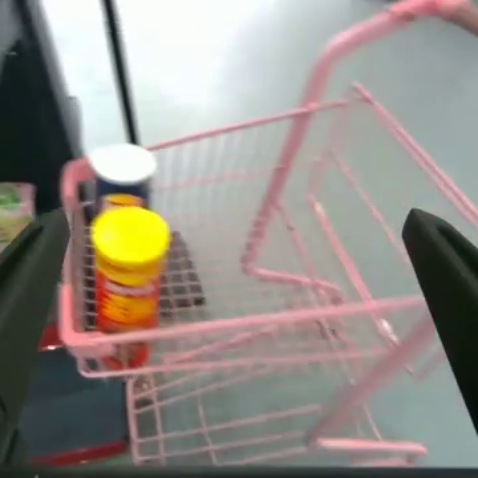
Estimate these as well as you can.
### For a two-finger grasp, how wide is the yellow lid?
Roughly 3 in.

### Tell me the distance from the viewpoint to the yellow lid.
Roughly 16 in.

